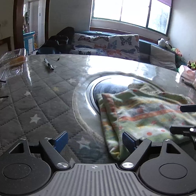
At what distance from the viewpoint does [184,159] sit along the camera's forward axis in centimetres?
5.1

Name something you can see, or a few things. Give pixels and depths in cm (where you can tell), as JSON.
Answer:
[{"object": "clear plastic box", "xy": [11, 63]}, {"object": "green fleece garment", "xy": [147, 114], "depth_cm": 21.2}, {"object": "butterfly-print sofa", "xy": [109, 45], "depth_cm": 172.8}, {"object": "pen", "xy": [49, 64], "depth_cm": 39.3}, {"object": "grey quilted star cover", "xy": [27, 105], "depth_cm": 21.6}]

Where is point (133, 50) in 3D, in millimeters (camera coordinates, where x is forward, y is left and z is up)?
(1774, -630, 834)

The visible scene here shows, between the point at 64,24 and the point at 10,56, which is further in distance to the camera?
the point at 64,24

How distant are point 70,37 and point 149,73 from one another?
161.0 cm

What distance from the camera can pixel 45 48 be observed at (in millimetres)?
1200

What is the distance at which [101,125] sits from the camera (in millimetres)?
204

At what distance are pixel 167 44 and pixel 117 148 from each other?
8.283 ft

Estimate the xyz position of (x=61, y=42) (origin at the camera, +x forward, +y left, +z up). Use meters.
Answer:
(1.304, 0.480, 0.748)

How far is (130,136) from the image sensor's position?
111mm

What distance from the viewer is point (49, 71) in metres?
0.36

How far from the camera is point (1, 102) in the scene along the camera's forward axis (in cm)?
21.0

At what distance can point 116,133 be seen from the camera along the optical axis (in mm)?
178

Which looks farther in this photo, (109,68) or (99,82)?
(109,68)

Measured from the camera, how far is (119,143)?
0.16 meters

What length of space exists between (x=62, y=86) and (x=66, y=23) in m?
1.97

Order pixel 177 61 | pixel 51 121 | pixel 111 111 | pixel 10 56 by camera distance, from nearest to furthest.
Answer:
pixel 51 121 < pixel 111 111 < pixel 10 56 < pixel 177 61

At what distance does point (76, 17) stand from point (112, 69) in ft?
6.08
